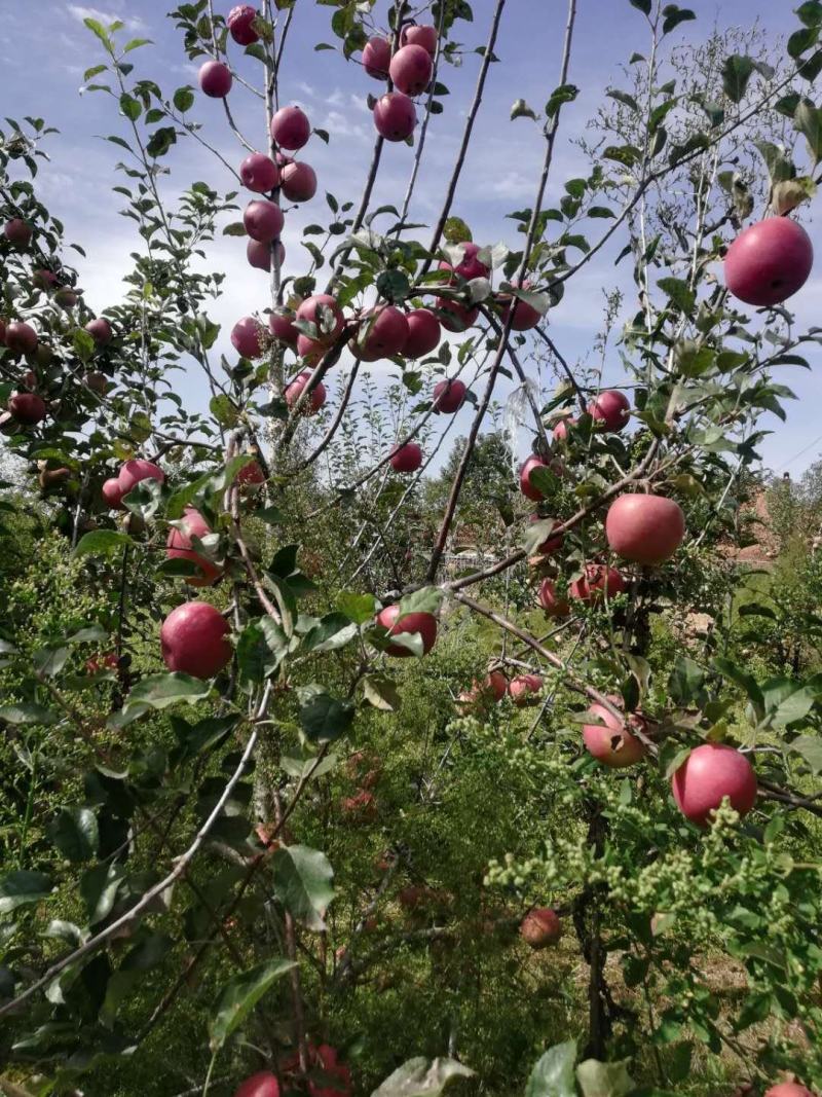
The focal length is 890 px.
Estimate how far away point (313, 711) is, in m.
0.640
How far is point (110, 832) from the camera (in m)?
0.727
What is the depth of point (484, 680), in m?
1.199
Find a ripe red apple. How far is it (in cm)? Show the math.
Position in the image: (769, 261)
Endpoints: (734, 294), (804, 229)
Size in pixels = √((804 - 734)² + (294 - 229)²) = 96 px
Real size ≈ 8.9 cm
Depth = focal length × real size / size in pixels = 890 × 8.9 / 96 = 82.5 cm
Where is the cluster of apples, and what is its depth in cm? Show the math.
Position in the image: (401, 77)
Endpoints: (388, 140), (410, 26)
Size in pixels = √((410 - 388)² + (140 - 26)²) = 116 px
Real size ≈ 14.3 cm
Depth = focal length × real size / size in pixels = 890 × 14.3 / 116 = 109.7 cm
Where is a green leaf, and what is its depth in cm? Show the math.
Position in the image: (243, 998)
Endpoints: (210, 1041), (277, 958)
Size in pixels = √((277 - 210)² + (1041 - 958)²) = 107 px
Real size ≈ 6.9 cm
Depth = focal length × real size / size in pixels = 890 × 6.9 / 107 = 57.4 cm
